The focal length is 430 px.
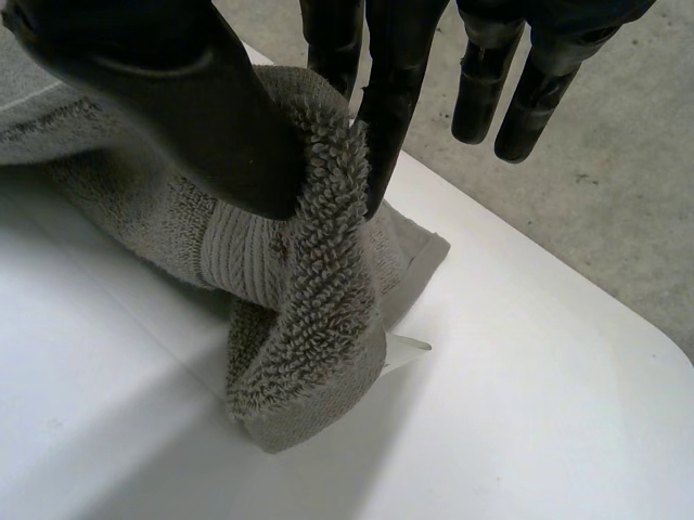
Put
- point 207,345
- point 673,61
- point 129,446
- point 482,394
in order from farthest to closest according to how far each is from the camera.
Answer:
point 673,61 → point 482,394 → point 207,345 → point 129,446

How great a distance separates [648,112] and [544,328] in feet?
1.125

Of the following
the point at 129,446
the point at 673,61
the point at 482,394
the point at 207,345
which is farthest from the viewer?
the point at 673,61

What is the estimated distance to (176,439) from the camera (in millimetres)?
149

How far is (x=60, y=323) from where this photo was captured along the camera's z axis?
16.3cm

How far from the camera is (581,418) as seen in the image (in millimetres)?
285

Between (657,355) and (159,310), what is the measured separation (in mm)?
535

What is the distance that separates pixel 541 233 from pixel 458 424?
467 mm

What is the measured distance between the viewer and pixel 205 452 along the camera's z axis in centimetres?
15.0

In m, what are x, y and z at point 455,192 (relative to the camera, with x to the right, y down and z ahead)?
(0.164, -0.093, 0.621)

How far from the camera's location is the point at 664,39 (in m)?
0.492

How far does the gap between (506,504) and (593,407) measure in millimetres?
153

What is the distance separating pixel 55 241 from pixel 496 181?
563mm

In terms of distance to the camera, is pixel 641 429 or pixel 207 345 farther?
pixel 641 429

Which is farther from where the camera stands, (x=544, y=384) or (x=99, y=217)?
(x=544, y=384)

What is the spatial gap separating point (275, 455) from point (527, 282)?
368mm

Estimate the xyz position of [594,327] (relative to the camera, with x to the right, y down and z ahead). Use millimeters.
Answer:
(263, 75, 443)

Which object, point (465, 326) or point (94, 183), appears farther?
point (465, 326)

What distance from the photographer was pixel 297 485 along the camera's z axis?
15.5cm

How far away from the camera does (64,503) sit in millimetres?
120

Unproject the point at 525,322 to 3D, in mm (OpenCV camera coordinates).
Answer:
(154, 56, 361)

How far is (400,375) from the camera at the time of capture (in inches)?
9.06

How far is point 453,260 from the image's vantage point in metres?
0.398
